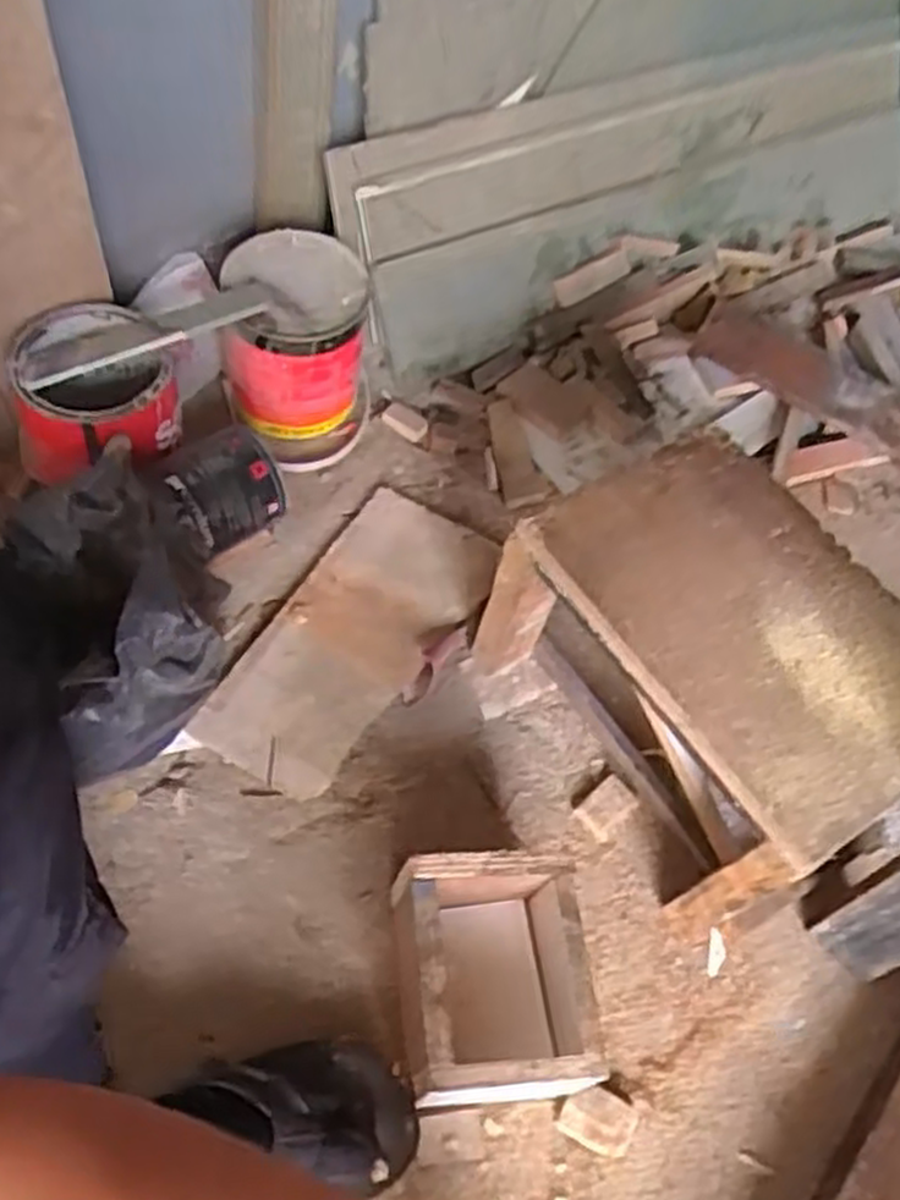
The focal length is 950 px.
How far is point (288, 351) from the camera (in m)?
0.958
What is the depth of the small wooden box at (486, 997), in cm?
71.5
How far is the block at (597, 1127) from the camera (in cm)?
71.4
